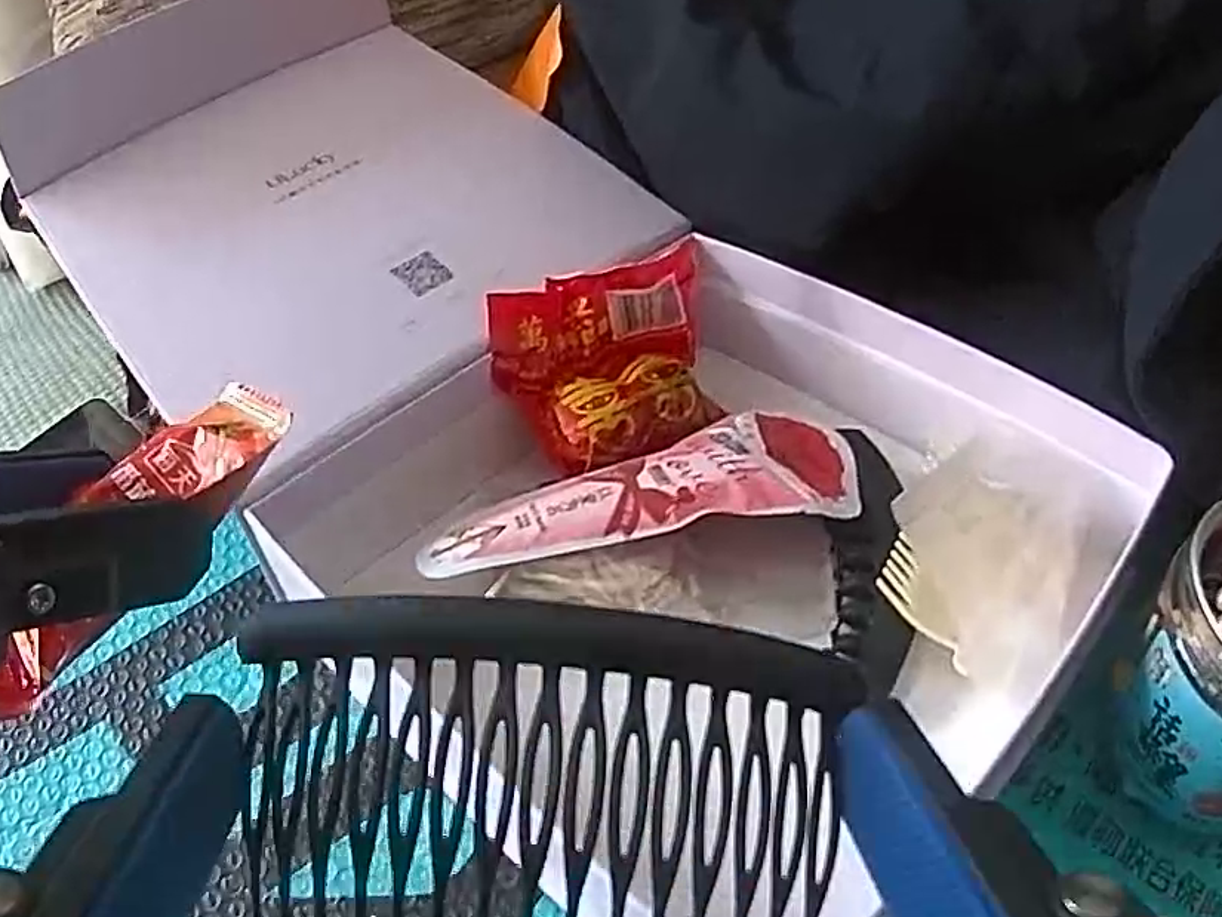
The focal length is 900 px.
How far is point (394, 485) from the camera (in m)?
0.323
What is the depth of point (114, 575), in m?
0.132
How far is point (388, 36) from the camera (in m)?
0.449
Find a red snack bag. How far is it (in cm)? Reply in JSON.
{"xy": [597, 353], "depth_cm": 34.3}
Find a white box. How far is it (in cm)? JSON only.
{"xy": [160, 212], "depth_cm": 35.6}
